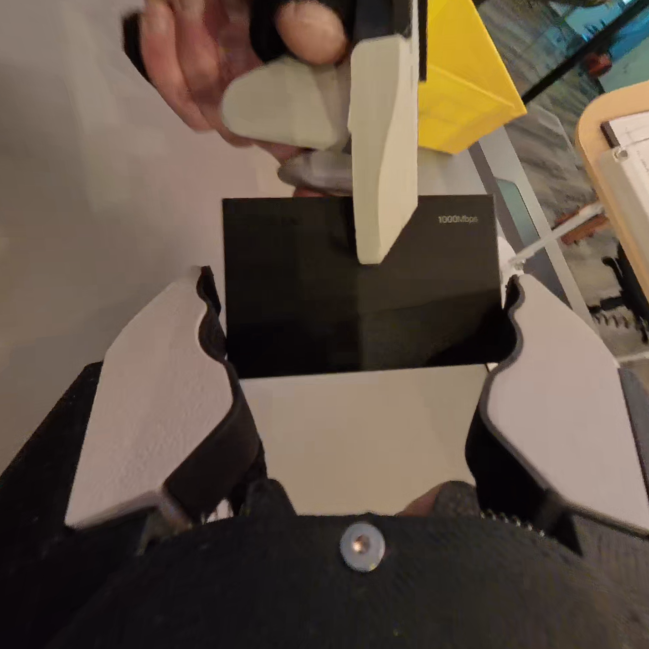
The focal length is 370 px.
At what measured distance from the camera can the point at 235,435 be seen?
0.073 m

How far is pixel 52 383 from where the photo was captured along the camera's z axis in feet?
0.632

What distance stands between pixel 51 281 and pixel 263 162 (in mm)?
174

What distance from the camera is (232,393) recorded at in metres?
0.079

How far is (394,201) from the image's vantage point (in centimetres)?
9.5

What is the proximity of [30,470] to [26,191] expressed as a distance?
8.01 inches

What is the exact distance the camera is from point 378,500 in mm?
264

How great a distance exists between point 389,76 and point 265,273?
0.199 ft

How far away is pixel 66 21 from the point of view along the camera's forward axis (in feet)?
0.819

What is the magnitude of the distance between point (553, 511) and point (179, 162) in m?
0.287

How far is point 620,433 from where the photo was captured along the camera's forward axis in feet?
0.215

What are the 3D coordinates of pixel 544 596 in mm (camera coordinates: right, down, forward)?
(27, 33, 45)

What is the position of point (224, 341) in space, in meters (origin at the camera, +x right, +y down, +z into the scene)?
(-0.026, 0.004, 0.105)

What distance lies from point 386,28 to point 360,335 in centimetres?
8.0

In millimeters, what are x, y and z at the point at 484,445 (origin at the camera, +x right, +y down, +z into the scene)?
(31, 23, 70)

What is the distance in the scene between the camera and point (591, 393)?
2.87 inches

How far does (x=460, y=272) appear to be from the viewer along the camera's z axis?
105 millimetres
